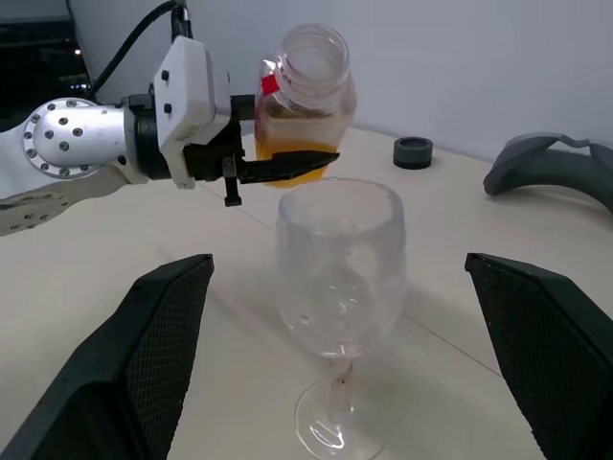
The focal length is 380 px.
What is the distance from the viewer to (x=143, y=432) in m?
0.06

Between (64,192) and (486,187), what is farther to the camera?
(486,187)

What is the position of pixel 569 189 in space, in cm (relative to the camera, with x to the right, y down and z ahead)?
(38.3, -6.0, 53.0)

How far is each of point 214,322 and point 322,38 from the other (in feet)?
0.85

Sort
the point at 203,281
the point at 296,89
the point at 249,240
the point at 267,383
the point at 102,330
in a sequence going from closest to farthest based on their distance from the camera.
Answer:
the point at 102,330 < the point at 203,281 < the point at 296,89 < the point at 267,383 < the point at 249,240

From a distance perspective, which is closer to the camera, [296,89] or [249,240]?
[296,89]

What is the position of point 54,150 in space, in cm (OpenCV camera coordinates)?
(-15.3, -5.0, 23.0)

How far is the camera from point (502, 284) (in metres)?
0.09

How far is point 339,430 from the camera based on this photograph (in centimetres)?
25.9

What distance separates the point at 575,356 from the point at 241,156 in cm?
21.9

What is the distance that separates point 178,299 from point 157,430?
0.080 ft

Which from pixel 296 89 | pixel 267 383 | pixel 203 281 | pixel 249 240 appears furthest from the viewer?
pixel 249 240

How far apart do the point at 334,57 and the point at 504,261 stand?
157mm

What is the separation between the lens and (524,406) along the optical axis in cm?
7.7

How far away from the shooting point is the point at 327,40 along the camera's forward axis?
20.3cm

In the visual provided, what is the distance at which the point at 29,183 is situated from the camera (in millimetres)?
231

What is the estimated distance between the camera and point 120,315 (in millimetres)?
67

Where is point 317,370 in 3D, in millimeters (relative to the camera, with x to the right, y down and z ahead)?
(13, 112, 302)

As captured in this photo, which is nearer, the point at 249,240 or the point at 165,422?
the point at 165,422

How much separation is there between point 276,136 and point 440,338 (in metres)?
0.22

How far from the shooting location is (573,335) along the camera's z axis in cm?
6.4

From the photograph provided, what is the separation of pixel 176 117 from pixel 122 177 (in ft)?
0.27

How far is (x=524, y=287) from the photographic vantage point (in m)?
0.08
